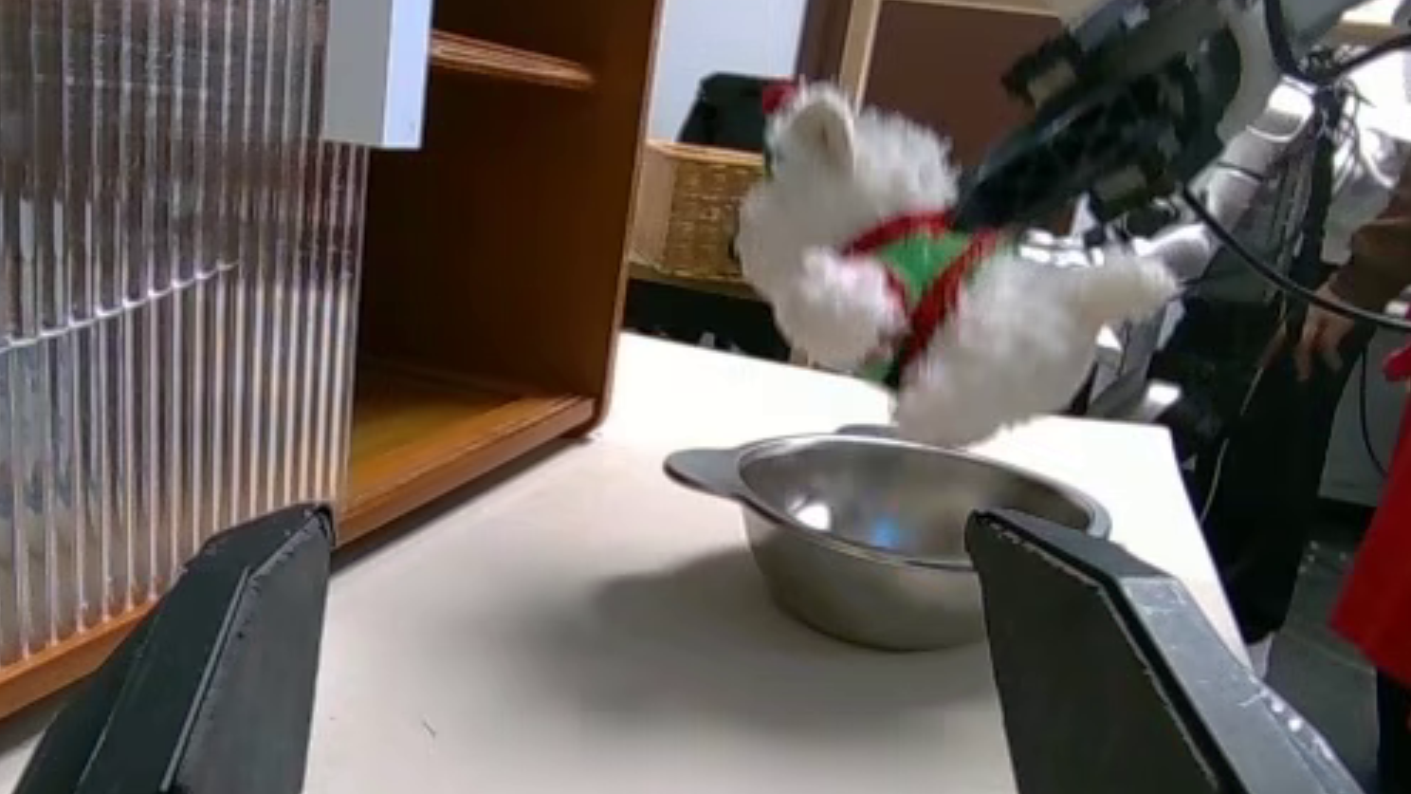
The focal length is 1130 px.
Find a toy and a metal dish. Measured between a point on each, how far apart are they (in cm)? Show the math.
Toy: pixel (974, 325), depth ≈ 33.9 cm
Metal dish: pixel (854, 513), depth ≈ 41.0 cm
Difference across the image ≈ 6.2 cm
Depth difference = 41.0 − 33.9 = 7.1 cm
Straight-line distance = √(difference across the image² + depth difference²) = √(6.2² + 7.1²) = 9.4 cm
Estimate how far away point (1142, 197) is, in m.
0.361
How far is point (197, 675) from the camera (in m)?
0.075
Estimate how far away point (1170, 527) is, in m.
0.486
